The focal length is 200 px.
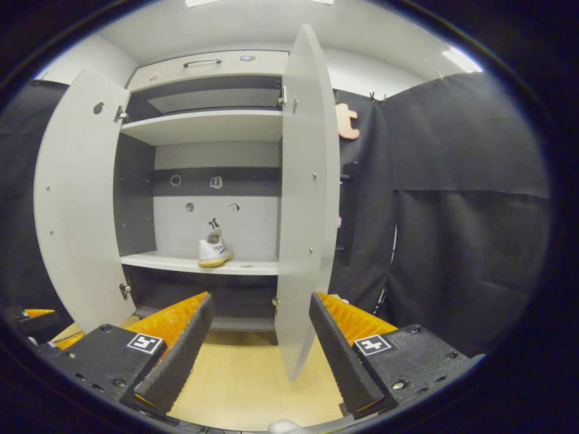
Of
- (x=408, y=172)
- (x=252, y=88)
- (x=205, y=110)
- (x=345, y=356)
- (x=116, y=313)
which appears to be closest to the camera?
(x=345, y=356)

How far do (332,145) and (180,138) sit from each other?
60.6cm

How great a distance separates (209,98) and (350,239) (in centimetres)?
104.8

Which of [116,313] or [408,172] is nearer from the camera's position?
[116,313]

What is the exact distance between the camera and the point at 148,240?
1.933 feet

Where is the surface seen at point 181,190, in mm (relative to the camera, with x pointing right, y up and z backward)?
(-417, 120, -655)

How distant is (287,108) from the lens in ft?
1.219

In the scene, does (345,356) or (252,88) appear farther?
(252,88)

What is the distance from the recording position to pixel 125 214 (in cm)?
43.6

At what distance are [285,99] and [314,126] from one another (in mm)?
254

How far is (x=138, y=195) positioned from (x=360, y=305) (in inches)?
57.42

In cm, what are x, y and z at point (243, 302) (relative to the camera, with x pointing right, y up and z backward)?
(-14.9, -33.2, -58.4)

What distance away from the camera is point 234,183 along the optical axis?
2.280 feet

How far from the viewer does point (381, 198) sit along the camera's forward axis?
1.069 metres

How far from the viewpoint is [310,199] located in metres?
0.246

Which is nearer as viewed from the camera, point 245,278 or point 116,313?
point 116,313

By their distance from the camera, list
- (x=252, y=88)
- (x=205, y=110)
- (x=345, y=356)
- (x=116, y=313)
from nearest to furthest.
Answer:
(x=345, y=356)
(x=116, y=313)
(x=252, y=88)
(x=205, y=110)

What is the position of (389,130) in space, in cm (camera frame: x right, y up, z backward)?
(68.4, 64.0, -102.9)

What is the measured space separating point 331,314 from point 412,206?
109.4 centimetres

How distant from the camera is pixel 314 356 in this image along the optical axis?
0.452 metres

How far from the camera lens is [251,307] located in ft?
1.844

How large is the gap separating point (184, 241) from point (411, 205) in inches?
46.70

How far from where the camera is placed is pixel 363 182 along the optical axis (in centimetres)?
105.2
